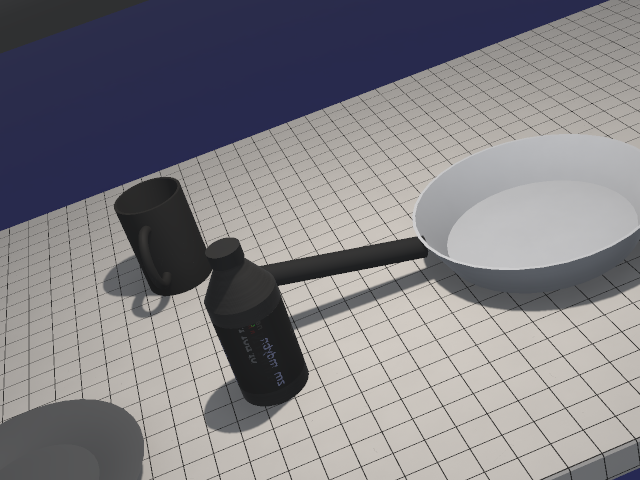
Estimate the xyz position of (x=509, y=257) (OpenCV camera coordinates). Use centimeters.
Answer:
(18.3, 1.7, 90.7)

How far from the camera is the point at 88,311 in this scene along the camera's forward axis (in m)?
1.04

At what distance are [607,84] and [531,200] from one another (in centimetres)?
26.9

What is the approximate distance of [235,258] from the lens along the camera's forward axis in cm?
76.9

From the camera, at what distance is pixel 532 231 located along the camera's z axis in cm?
93.2

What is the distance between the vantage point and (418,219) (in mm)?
938

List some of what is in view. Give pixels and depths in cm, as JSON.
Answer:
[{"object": "bottle", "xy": [253, 326], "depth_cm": 78.1}, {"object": "mug", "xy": [163, 235], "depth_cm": 98.5}]

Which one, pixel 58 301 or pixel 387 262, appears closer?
pixel 387 262

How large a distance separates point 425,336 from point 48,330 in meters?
0.44

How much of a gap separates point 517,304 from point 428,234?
12.6cm

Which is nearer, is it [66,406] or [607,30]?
[66,406]

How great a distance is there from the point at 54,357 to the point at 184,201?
0.21 m

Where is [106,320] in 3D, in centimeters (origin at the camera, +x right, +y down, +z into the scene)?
(-23.2, 8.7, 101.9)

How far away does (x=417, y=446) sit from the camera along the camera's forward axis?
2.423 feet

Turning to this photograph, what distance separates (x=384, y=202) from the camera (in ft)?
3.50

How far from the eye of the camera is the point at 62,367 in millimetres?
966

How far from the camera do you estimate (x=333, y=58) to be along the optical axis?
11.813ft

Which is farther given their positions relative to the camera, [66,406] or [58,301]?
[58,301]
